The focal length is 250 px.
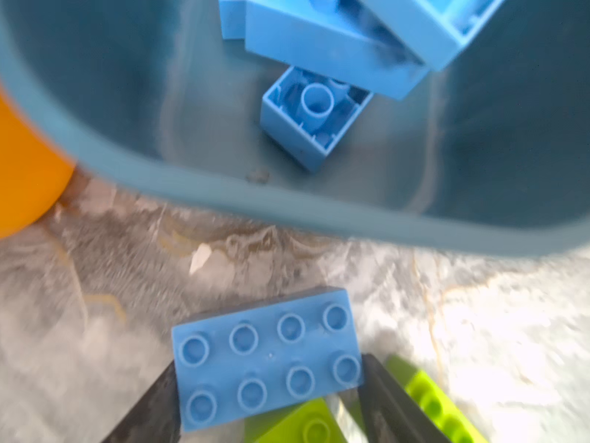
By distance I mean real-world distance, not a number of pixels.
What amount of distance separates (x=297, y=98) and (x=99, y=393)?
13.7 centimetres

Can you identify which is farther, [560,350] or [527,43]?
[560,350]

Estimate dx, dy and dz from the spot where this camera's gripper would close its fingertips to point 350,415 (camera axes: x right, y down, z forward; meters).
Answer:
(0.033, 0.024, 0.014)

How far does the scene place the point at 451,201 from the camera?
4.46 inches

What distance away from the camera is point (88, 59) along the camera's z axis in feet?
0.217

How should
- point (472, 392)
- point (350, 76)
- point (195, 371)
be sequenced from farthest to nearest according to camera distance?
point (472, 392) > point (350, 76) > point (195, 371)

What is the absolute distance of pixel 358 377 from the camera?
0.086m

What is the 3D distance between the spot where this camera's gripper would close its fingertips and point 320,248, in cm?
5.2

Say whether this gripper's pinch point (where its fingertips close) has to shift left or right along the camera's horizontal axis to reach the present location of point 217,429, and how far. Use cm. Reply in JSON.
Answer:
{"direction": "left", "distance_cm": 2.2}

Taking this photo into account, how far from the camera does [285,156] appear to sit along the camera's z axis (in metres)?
0.116

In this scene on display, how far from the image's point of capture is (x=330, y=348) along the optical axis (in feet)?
0.283

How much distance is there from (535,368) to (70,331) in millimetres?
209

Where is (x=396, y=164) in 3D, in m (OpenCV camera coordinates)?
(0.048, -0.026, 0.126)

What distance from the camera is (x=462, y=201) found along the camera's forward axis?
10.8cm

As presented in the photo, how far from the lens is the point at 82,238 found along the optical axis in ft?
0.317

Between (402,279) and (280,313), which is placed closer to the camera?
(280,313)

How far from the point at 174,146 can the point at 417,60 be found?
3.76 inches

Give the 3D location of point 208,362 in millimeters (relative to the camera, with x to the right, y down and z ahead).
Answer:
(-28, 43, 77)

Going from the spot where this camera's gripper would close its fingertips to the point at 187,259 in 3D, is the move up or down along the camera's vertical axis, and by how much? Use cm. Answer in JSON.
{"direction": "up", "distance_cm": 3.8}

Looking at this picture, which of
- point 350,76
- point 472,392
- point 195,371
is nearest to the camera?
point 195,371

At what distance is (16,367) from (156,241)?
0.222 feet

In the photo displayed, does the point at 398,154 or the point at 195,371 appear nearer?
the point at 195,371

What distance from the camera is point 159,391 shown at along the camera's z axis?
7.0 cm

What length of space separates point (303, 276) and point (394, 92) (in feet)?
0.255

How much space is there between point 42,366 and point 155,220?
0.067 m

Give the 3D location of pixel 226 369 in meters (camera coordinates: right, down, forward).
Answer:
(-0.022, 0.045, 0.078)

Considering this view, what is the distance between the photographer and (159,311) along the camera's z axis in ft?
0.322
